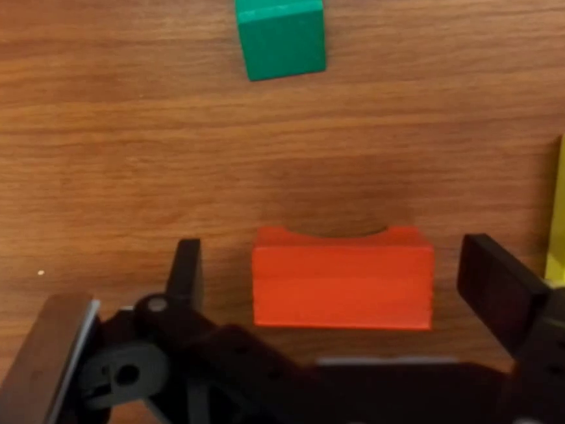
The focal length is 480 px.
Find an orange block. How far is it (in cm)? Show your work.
Pixel: (331, 282)
Edge pixels: (253, 277), (432, 277)
Apparent size = 432 - 253 = 179 px
Actual size ≈ 6.1 cm
Distance from the camera = focal length · actual size / apparent size = 480 · 6.1 / 179 = 16.4 cm
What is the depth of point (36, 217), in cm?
20.9
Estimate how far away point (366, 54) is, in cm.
17.9
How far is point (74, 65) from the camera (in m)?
0.194
